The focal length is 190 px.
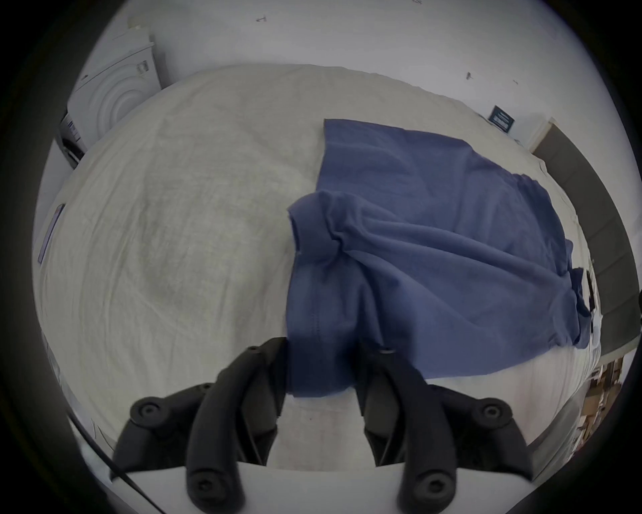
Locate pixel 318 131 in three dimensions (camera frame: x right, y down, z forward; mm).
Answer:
(-4, -163, 210)

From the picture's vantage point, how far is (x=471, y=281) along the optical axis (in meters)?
0.15

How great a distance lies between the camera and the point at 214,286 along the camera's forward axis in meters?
0.12

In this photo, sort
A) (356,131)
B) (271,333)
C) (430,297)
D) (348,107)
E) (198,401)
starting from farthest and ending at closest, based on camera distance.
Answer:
(348,107)
(356,131)
(430,297)
(271,333)
(198,401)

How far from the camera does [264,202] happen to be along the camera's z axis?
157 millimetres

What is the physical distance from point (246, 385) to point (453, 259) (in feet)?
0.64

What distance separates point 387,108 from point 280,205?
31.7 centimetres

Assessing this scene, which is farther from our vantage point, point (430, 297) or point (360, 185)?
point (360, 185)

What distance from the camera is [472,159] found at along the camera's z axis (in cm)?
21.9

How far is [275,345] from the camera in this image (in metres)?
0.11

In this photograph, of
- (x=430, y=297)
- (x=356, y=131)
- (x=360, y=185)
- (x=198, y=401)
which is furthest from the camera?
(x=356, y=131)

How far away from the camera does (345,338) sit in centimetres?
13.0

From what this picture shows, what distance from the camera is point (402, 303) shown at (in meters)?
0.14

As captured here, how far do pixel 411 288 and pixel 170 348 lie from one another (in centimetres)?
19.3

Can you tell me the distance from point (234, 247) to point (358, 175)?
15.1cm

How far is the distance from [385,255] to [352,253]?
0.03 metres

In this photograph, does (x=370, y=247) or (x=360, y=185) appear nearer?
(x=370, y=247)

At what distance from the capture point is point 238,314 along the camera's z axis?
11.8cm

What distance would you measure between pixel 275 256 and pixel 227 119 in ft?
0.83

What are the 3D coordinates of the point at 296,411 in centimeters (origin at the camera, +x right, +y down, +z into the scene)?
(-1.6, 9.8, 9.4)

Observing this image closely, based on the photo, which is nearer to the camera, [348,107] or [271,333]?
[271,333]

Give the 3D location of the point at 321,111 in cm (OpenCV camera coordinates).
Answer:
(-0.1, -22.7, 23.8)

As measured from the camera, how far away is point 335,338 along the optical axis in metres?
0.13
